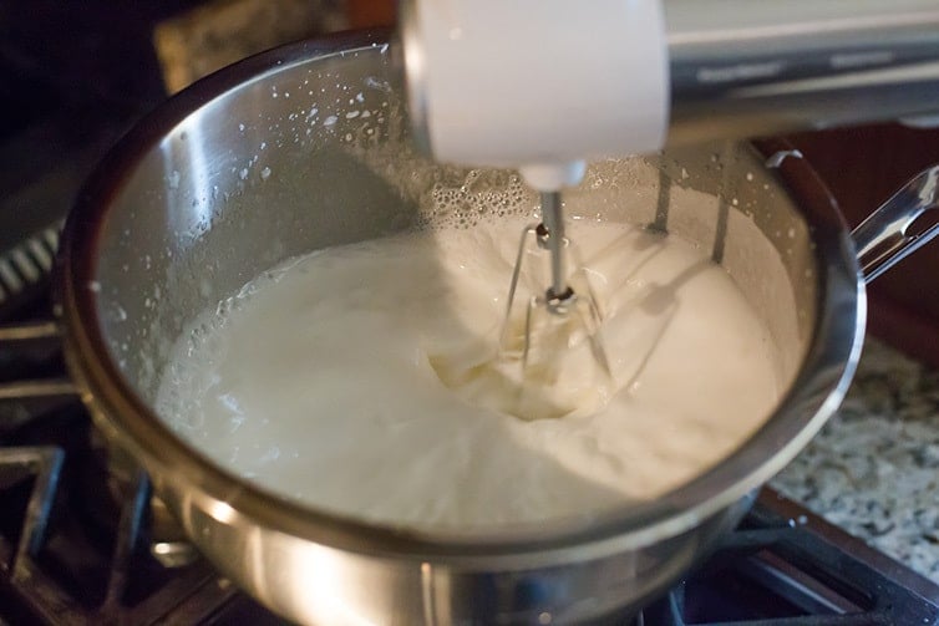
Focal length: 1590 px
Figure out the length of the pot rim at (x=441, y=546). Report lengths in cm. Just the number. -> 22.6
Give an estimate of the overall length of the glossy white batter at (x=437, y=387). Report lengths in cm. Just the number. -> 22.4
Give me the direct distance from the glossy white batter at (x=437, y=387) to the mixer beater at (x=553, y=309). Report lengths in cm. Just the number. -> 5.3
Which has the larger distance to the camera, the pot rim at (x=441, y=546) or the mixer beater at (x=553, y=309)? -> mixer beater
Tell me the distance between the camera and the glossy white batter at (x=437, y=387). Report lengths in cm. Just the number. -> 59.1
